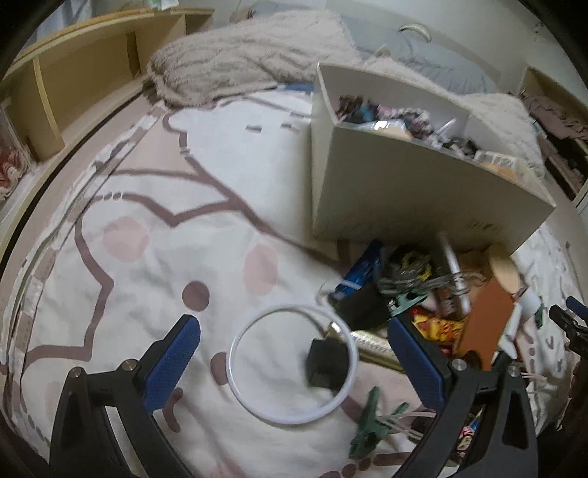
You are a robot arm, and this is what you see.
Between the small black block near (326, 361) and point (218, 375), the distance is 70 millimeters.
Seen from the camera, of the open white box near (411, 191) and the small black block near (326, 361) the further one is the open white box.
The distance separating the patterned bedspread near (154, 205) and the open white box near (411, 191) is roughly 231 millimeters.
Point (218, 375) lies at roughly 125 millimeters from the camera.
